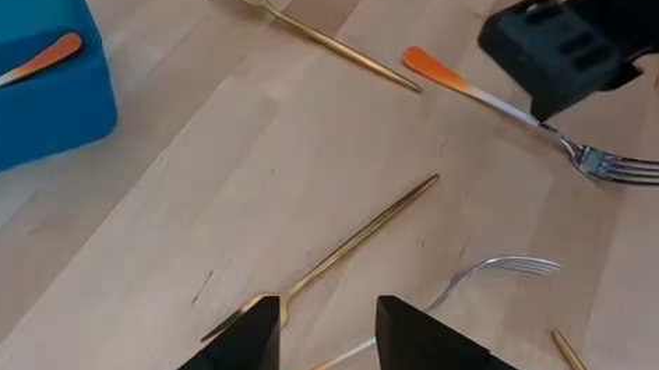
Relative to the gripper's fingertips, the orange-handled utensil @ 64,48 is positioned 16.7 cm to the left, 7.1 cm up and 24.7 cm forward.
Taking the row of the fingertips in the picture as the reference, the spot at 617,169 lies above it.
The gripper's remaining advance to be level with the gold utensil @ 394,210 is 17.8 cm.
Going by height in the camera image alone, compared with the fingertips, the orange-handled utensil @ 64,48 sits higher.
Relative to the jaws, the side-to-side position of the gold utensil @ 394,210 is 5.8 cm to the right.
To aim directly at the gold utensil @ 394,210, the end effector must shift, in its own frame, down.
